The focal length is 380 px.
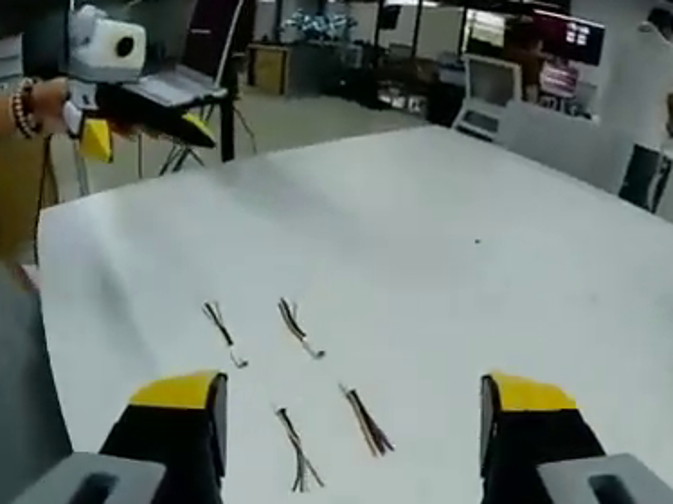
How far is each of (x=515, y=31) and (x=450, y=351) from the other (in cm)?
259.3

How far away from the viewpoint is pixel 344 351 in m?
0.369

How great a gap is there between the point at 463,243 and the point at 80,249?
571 mm

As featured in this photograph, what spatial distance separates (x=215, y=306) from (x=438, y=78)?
455.3 centimetres

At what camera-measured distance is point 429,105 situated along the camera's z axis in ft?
13.643

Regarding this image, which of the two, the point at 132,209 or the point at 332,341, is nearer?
the point at 332,341

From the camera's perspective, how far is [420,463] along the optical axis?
0.880 feet

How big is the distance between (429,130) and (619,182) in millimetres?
614

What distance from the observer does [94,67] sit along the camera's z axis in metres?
0.283

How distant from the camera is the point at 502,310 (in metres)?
0.435

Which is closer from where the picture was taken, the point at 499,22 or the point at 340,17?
the point at 499,22

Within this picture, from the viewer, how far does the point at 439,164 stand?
0.861m

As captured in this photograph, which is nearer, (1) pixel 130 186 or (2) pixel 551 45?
(1) pixel 130 186

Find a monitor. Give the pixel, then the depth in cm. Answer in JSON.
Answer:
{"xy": [209, 29], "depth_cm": 68.9}

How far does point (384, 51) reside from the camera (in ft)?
15.599

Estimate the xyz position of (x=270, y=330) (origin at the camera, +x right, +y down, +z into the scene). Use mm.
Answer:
(-68, 82, 386)

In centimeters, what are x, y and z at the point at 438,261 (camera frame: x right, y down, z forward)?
(14.1, 1.5, 51.7)

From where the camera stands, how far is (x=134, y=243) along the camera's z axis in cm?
48.3
